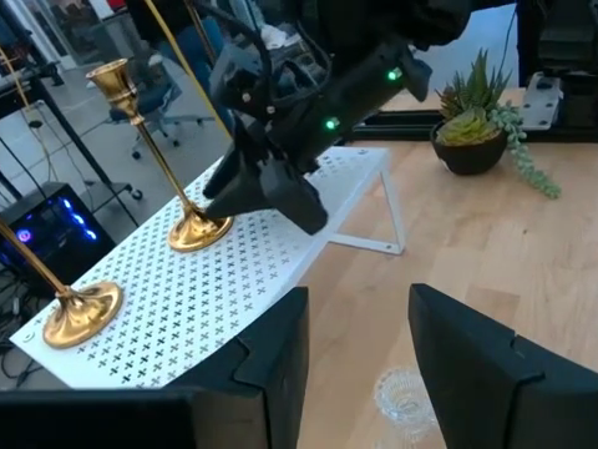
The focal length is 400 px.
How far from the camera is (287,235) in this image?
0.34 m

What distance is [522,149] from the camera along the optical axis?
1.641 ft

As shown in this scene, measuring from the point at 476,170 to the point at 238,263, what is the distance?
1.208 feet

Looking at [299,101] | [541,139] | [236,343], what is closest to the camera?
[236,343]

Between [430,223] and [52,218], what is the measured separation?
227.2 cm

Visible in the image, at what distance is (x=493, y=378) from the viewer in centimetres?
6.2

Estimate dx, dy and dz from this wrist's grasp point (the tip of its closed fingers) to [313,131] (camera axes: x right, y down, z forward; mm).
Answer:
(-4, -91, 202)

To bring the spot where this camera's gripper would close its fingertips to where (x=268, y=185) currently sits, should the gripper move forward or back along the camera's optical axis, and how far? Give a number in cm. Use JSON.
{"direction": "forward", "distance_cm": 16.2}

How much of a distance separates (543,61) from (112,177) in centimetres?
332.8

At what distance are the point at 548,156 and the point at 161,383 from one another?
537mm

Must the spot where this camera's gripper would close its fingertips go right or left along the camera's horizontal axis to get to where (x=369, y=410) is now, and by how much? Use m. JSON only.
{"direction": "right", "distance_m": 0.045}

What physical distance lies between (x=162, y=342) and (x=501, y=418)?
0.881 ft

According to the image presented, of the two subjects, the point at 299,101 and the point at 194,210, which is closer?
the point at 299,101

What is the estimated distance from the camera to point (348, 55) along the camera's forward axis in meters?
0.28

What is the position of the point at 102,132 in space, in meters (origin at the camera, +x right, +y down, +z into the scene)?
(-1.856, -0.868, 3.906)

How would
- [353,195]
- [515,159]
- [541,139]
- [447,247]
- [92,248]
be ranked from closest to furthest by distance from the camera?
[353,195]
[447,247]
[515,159]
[541,139]
[92,248]

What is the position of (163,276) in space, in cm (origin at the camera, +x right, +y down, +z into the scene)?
(-11.6, 4.5, 35.2)

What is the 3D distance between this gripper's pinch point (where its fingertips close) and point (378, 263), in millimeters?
375

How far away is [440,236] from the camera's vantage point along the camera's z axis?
47.5 centimetres

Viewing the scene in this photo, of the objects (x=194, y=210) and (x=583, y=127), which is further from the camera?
(x=583, y=127)

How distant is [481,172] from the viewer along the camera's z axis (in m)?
0.54

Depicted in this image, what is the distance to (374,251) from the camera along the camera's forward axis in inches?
19.41

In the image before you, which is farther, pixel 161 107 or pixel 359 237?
pixel 161 107

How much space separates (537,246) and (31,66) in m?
2.71

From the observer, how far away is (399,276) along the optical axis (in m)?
0.45

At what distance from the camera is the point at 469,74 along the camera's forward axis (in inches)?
21.13

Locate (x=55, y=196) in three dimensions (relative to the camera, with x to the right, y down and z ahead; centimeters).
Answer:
(-130.6, -15.0, 221.7)
